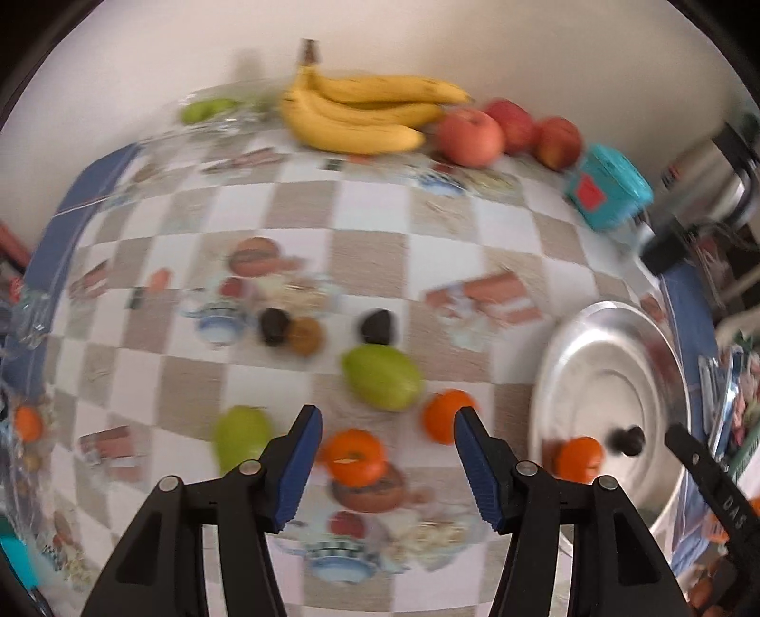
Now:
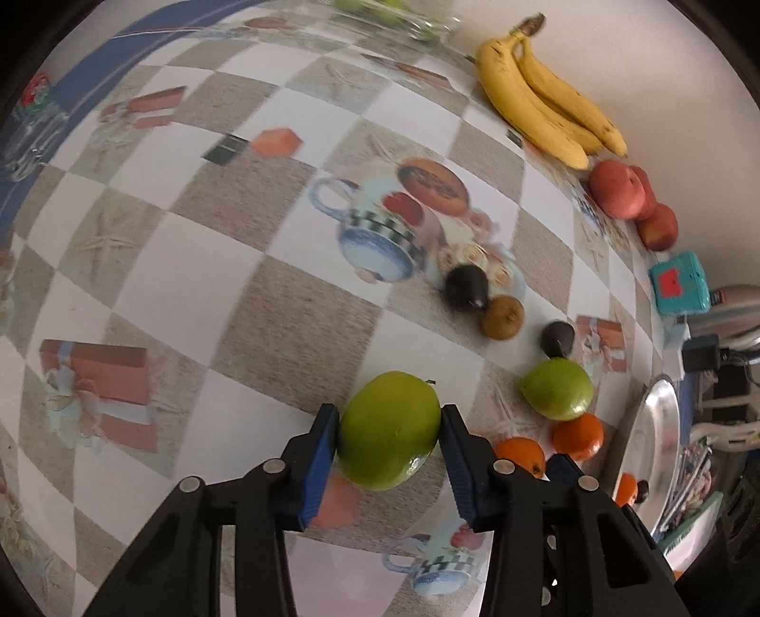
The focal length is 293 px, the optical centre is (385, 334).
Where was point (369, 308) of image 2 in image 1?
[219, 366]
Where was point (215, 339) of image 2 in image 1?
[153, 410]
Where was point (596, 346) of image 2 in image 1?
[467, 311]
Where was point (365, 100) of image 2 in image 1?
[203, 216]
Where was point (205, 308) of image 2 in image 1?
[146, 395]
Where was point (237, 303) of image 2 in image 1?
[158, 387]
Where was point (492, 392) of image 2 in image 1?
[326, 397]
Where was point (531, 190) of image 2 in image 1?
[347, 204]
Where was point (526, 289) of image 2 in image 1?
[347, 298]
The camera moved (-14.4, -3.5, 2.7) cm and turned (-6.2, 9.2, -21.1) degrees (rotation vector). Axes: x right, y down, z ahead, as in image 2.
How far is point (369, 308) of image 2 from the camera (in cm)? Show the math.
In image 1: (219, 366)
Lens distortion: too large to triangulate
Depth by eye ≈ 14.5 cm
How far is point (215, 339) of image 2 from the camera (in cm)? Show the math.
In image 1: (153, 410)
Lens distortion: too large to triangulate
Depth by eye ≈ 11.8 cm
